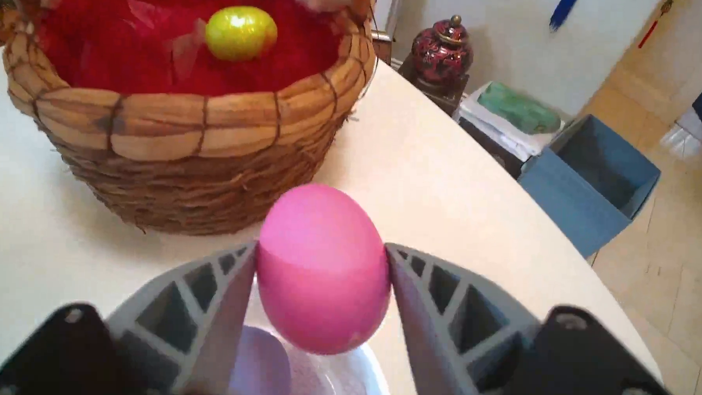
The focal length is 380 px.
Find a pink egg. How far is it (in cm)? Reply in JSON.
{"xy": [323, 260], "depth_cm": 10.1}
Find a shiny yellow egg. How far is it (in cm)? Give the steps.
Pixel: (240, 31)
Edge pixels: (205, 34), (277, 34)
Size in the image = 277 - 205 = 72 px
Actual size ≈ 4.4 cm
Depth = focal length * actual size / size in the image = 380 * 4.4 / 72 = 23.2 cm
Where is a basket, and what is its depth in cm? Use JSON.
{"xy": [177, 163], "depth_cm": 18.7}
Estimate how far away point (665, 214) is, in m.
1.517
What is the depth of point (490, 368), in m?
0.071
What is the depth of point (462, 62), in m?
1.248
